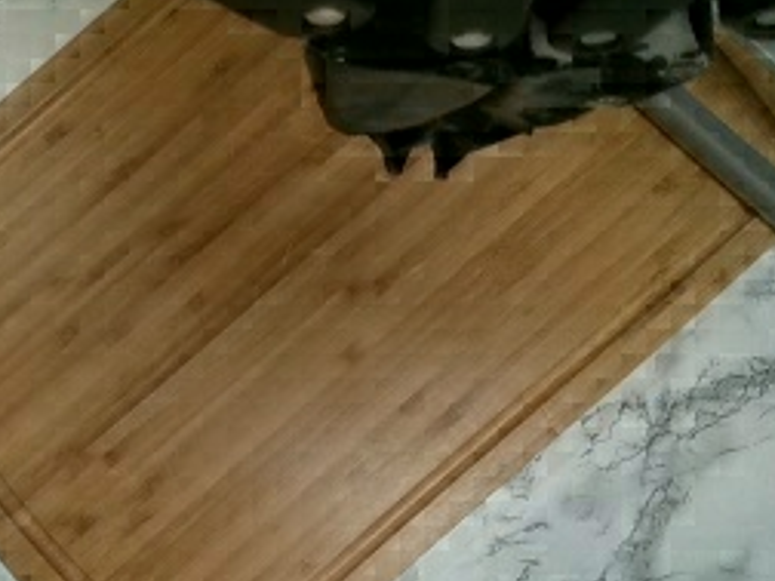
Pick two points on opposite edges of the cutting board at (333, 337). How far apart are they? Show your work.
Real size ≈ 29.7 cm
Opposite edges: (72, 41), (479, 503)
Size in pixels = √((479 - 72)² + (503 - 41)²) = 616 px
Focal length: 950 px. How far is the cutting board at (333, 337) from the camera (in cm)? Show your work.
Depth = focal length × real size / size in pixels = 950 × 29.7 / 616 = 45.8 cm
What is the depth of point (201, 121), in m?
0.46
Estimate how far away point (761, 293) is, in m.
0.44
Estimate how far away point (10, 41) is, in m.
0.49
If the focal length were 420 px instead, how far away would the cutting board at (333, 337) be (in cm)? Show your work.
Depth = focal length × real size / size in pixels = 420 × 29.7 / 616 = 20.2 cm
